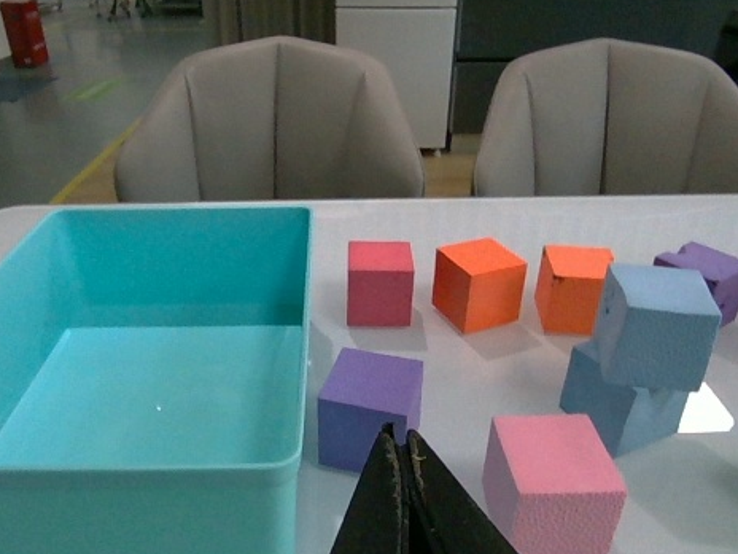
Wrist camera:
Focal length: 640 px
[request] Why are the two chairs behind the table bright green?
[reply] The two chairs behind the table aren't bright green; they are a greyish beige.
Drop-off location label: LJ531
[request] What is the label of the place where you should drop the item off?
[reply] LJ531
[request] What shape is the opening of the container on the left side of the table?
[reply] Roughly rectangular
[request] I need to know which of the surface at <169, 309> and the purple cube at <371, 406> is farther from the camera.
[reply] The surface at <169, 309>
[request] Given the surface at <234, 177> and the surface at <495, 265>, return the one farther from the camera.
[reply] The surface at <234, 177>
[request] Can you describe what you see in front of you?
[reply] A pale table holds an empty turquoise bin on the left and a scatter of coloured blocks to its right, including two blue ones stacked together. Two padded chairs stand behind the table, and the dark tips of a gripper reach in from the bottom edge.
